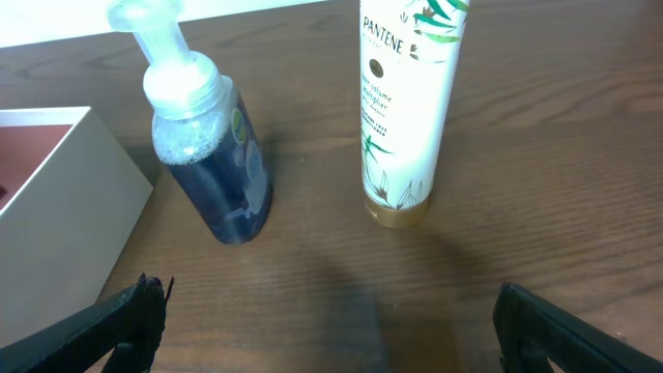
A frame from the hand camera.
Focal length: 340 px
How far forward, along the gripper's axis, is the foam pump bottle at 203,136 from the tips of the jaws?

approx. 4.4 inches

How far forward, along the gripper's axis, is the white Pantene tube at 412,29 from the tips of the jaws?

approx. 3.2 inches

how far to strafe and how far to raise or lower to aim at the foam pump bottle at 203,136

2.8 inches left, then 0.7 inches up

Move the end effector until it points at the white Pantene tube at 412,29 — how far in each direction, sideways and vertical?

1.3 inches right, then 2.8 inches up

